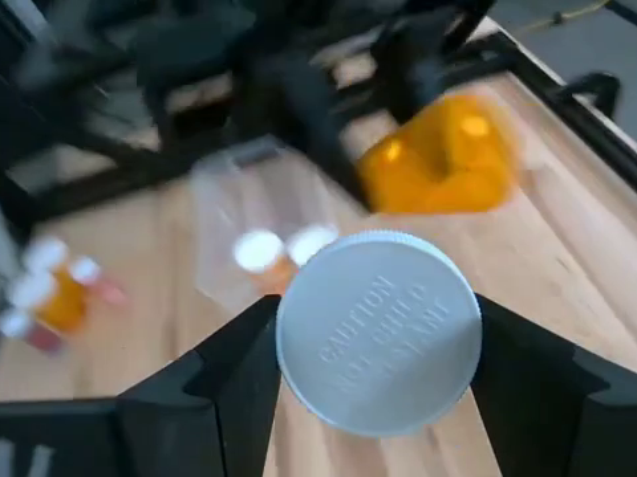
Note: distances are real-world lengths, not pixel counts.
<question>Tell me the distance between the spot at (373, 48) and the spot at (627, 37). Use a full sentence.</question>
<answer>Going straight from the spot at (373, 48) to the spot at (627, 37) covers 245.8 centimeters.</answer>
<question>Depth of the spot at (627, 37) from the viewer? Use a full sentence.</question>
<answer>The camera sees the spot at (627, 37) at a depth of 198.4 centimeters.</answer>
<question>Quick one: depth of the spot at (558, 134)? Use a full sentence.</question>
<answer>Seen from the camera, the spot at (558, 134) lies at a depth of 50.3 centimeters.</answer>
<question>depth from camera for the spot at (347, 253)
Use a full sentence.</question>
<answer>In camera coordinates, the spot at (347, 253) has a depth of 9.0 centimeters.</answer>
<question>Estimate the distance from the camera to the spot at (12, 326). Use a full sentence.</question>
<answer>Measured from the camera, the spot at (12, 326) is 44.7 centimeters away.</answer>
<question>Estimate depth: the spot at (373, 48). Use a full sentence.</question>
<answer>The camera sees the spot at (373, 48) at a depth of 20.9 centimeters.</answer>
